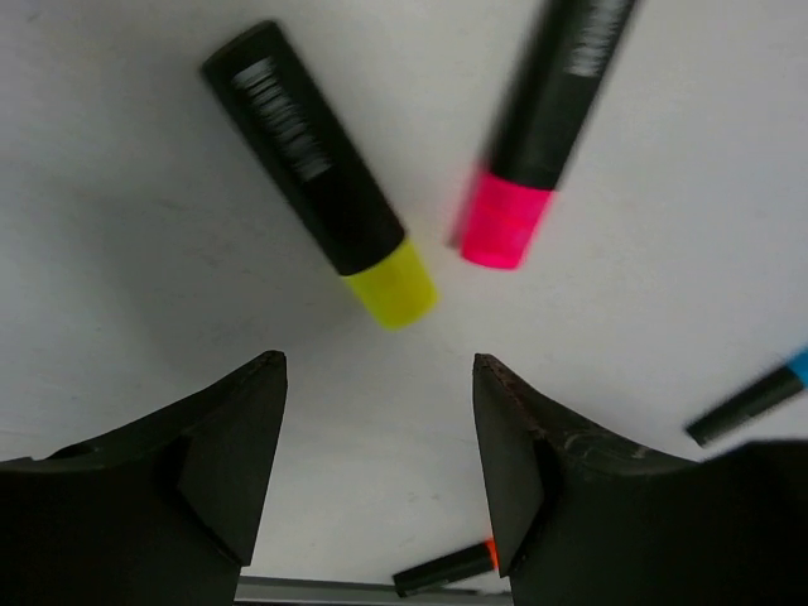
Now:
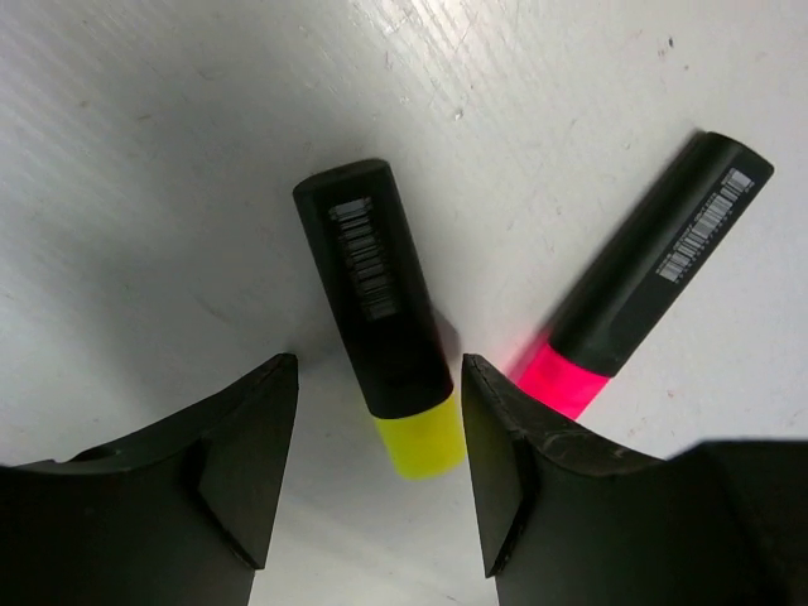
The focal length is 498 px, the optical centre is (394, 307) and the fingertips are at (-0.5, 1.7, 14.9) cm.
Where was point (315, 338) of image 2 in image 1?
[270, 214]
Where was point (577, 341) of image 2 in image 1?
[514, 161]
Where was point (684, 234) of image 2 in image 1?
[586, 23]
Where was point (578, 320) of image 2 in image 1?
[510, 140]
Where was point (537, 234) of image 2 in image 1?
[448, 60]
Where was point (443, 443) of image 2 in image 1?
[415, 287]
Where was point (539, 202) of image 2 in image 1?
[442, 25]
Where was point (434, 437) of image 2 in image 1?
[405, 282]
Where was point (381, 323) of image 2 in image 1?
[319, 181]
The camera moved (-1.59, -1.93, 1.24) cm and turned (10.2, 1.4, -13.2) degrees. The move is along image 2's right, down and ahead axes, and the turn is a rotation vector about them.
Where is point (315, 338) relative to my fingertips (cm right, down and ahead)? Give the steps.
Same point in image 1: (270, 214)
Lens distortion: small
Corrected for the turn = (270, 214) rotated by (-10.2, -1.4, 13.2) degrees = (274, 276)
Parallax in y = 276 - 338 = -62 px
Pixels from centre = 276 - 307 = -31 px
Depth = (focal length * move down - pixels from centre * move ahead) / parallax = (498 * (-1.93) - (-31) * 1.24) / (-62) = (-961.14 - (-38.44)) / (-62) = -922.7 / (-62) = 14.9 cm
Right of the camera = (x - centre x) * depth / focal length = (315 - 394) * 14.9 / 498 = -2.4 cm
Down from the camera = (y - centre y) * depth / focal length = (338 - 307) * 14.9 / 498 = 0.9 cm
Offset = (right, down, depth) - fingertips = (-2.4, 0.9, 14.9) - (-0.5, 1.7, 14.9) = (-1.9, -0.8, 0.0) cm
Would closing now pinch that exact spot? maybe
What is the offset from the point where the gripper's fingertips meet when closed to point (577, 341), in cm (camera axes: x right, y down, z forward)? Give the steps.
Same point in image 1: (514, 161)
Lens distortion: small
Corrected for the turn = (514, 161) rotated by (-10.2, -1.4, 13.2) degrees = (517, 282)
Parallax in x = 517 - 577 = -60 px
Pixels from centre = 517 - 394 = 123 px
Depth = (focal length * move right - pixels from centre * move ahead) / parallax = (498 * (-1.59) - 123 * 1.24) / (-60) = (-791.82 - 152.52) / (-60) = -944.34 / (-60) = 15.7 cm
Right of the camera = (x - centre x) * depth / focal length = (577 - 394) * 15.7 / 498 = 5.8 cm
Down from the camera = (y - centre y) * depth / focal length = (341 - 307) * 15.7 / 498 = 1.1 cm
Offset = (right, down, depth) - fingertips = (5.8, 1.1, 15.7) - (-0.5, 1.7, 14.9) = (6.3, -0.6, 0.8) cm
Would closing now pinch that exact spot? no
